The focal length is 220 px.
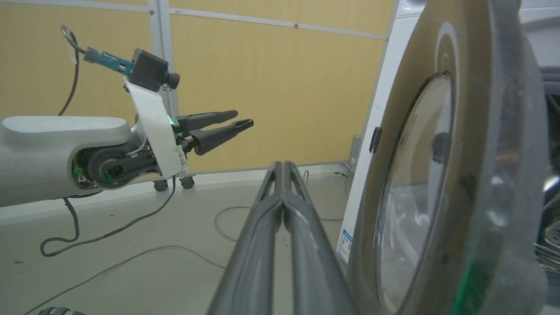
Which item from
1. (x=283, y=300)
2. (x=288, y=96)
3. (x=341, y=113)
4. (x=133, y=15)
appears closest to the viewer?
(x=283, y=300)

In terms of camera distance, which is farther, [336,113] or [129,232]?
[336,113]

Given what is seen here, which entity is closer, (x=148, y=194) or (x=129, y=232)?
(x=129, y=232)

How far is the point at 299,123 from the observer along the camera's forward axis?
1.15 m

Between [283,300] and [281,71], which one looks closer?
[283,300]

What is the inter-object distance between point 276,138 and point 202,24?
0.60 metres

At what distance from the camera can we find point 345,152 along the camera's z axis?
1.36 metres

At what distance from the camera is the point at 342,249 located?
71.0 centimetres

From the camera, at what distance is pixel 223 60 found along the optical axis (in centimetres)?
88.4

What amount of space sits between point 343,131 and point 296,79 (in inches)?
17.69

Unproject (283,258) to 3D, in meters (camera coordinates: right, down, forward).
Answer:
(0.016, 0.372, 0.772)

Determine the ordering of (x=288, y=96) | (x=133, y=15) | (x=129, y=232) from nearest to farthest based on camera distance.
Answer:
(x=133, y=15)
(x=129, y=232)
(x=288, y=96)

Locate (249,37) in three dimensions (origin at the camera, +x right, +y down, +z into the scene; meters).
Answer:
(-0.121, -0.486, 0.879)

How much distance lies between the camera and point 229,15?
0.82m

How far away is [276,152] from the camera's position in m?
1.18

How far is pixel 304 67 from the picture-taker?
3.347 feet

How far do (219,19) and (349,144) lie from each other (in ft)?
3.16

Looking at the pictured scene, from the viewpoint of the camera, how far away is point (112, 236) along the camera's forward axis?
807 millimetres

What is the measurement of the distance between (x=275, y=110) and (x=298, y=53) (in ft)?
0.91

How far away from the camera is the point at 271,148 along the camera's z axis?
1.15 meters

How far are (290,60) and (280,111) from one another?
0.24m

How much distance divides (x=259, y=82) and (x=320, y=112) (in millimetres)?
379

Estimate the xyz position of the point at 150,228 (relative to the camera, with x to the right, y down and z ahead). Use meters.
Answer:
(-0.521, 0.295, 0.861)
